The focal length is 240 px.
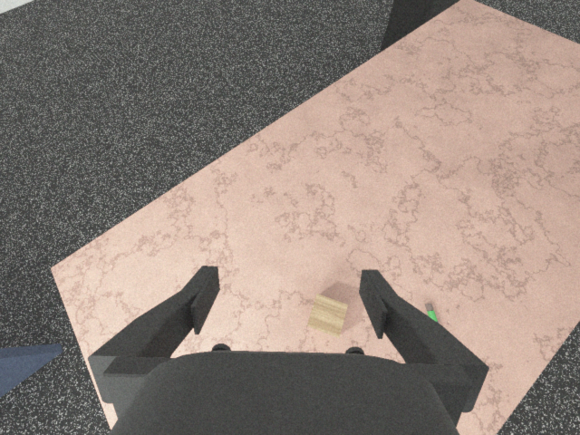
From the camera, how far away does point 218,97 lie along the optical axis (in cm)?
188.0

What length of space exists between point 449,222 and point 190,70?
235.6cm

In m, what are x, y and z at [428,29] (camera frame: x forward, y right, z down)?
(0.586, 0.339, -0.462)

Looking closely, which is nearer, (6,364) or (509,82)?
(509,82)

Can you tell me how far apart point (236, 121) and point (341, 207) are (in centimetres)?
159.5

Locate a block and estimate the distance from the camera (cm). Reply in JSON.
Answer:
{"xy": [327, 315], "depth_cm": 30.0}

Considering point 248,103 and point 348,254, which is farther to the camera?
point 248,103

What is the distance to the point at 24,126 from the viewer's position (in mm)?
1879

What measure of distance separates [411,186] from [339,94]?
0.838 feet

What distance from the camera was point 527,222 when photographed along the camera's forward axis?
0.375m

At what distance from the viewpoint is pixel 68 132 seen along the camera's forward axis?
1.822 m

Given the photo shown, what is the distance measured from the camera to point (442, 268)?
0.355 meters

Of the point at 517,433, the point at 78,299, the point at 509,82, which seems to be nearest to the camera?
the point at 78,299

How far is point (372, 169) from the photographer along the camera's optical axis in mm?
432

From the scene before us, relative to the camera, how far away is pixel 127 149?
1.719m

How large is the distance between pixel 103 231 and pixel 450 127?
1.780 m

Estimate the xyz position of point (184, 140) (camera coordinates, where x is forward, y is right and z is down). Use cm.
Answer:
(171.8, -76.0, -55.1)

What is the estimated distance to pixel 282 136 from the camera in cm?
47.6
